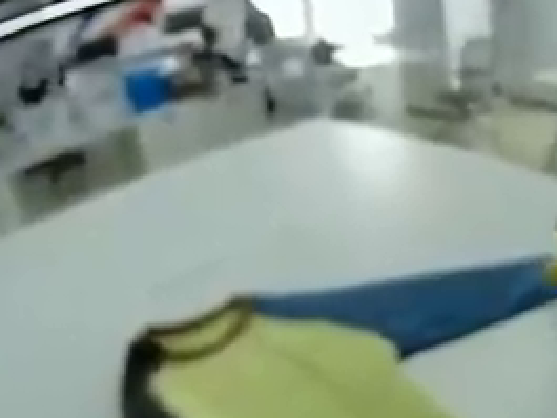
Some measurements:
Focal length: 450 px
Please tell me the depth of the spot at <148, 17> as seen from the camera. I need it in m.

5.42 metres.

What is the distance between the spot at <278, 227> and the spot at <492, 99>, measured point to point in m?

3.68 metres.

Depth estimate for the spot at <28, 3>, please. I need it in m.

4.78 metres.

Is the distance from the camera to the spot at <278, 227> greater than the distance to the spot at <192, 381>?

Yes.

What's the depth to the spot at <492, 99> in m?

3.69 metres.

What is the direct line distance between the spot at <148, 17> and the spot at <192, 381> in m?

5.93 metres.

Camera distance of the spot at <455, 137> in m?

3.51 metres.

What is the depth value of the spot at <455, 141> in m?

3.44 metres.

